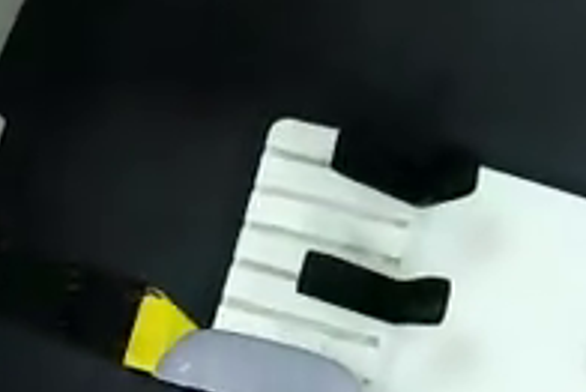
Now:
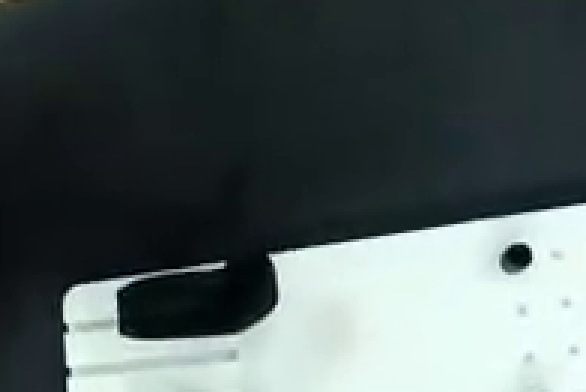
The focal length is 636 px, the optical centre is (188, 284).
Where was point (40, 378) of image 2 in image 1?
[217, 187]
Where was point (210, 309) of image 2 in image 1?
[402, 179]
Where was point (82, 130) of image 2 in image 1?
[322, 2]
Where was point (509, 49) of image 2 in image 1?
out of view
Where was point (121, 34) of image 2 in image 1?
out of view
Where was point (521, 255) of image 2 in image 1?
out of view
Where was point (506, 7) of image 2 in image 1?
out of view
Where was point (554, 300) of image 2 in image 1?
out of view
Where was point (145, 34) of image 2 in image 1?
out of view
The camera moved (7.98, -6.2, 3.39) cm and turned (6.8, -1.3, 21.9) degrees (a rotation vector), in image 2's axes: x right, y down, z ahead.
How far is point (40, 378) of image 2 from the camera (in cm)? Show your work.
In image 1: (217, 187)
Lens distortion: small
Without the rotation = (217, 187) rotated by (-6.8, 1.3, -21.9) degrees = (207, 255)
Shift in x = 207 − 40 = 167 px
Pixels from centre = 207 − 188 = 19 px
Depth = (focal length × move right − pixels from centre × move ahead) ÷ shift = (636 × 7.98 − 19 × 3.39) ÷ 167 = (5075.28 − 64.41) ÷ 167 = 5010.87 ÷ 167 = 30.0 cm
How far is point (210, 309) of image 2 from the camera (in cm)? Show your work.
In image 1: (402, 179)
Lens distortion: too large to triangulate
Depth by eye ≈ 24.3 cm
